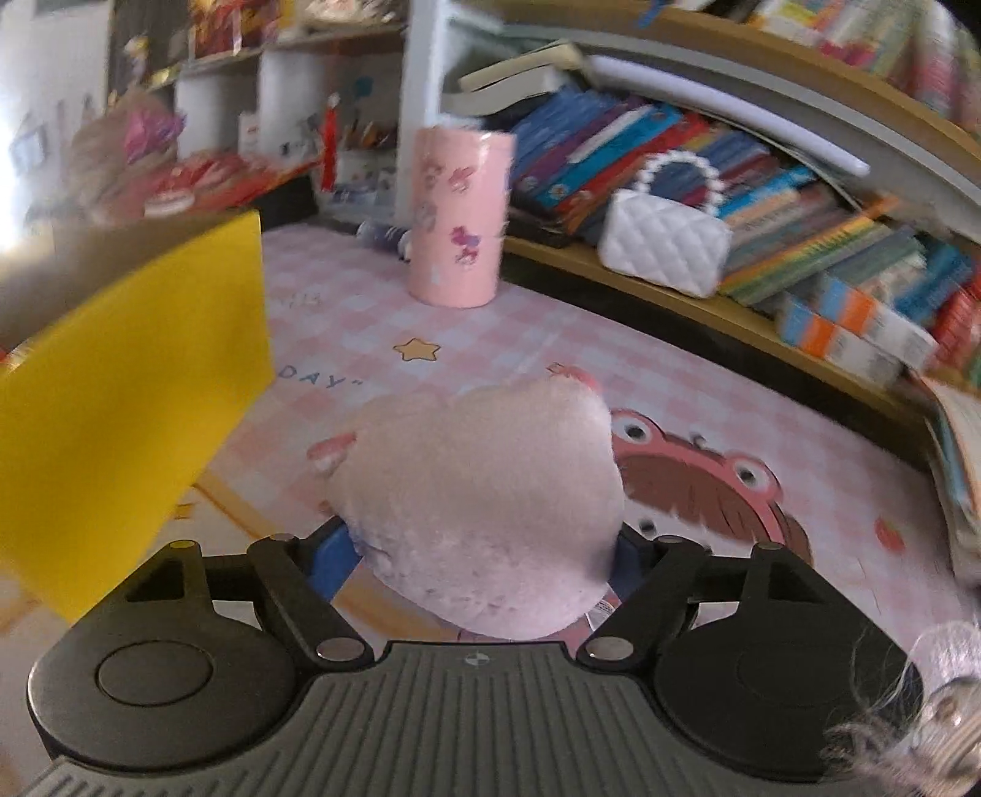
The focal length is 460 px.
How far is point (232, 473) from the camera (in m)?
0.22
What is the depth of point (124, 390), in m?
0.15
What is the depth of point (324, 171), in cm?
53.9
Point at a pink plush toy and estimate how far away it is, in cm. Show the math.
Position in the image: (484, 503)
Edge pixels: (350, 532), (625, 494)
Apparent size = sqrt((625 - 350)^2 + (532 - 494)^2) = 278 px
True size ≈ 7.2 cm
Depth = focal length * true size / apparent size = 460 * 7.2 / 278 = 11.9 cm
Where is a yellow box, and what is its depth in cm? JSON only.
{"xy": [129, 392], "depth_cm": 15.5}
